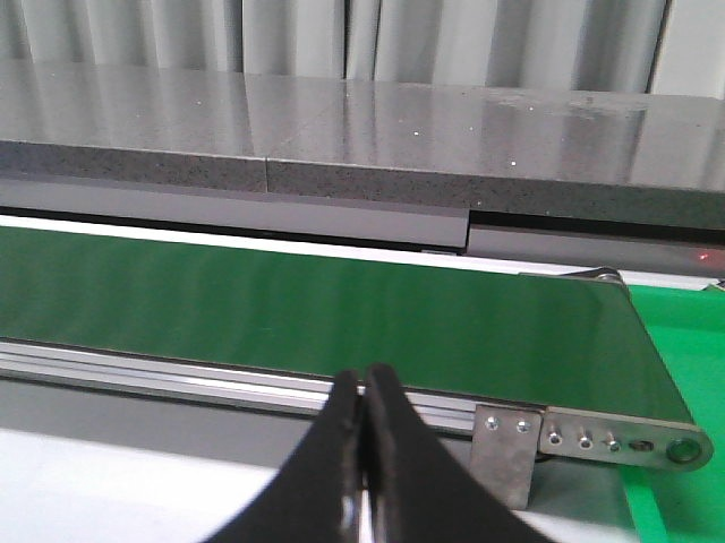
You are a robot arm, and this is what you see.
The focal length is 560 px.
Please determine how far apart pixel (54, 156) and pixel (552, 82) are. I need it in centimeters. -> 94.6 cm or so.
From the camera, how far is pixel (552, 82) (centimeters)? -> Estimated at 116.6 cm.
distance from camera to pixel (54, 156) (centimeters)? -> Its depth is about 64.4 cm.
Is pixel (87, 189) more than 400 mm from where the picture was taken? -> yes
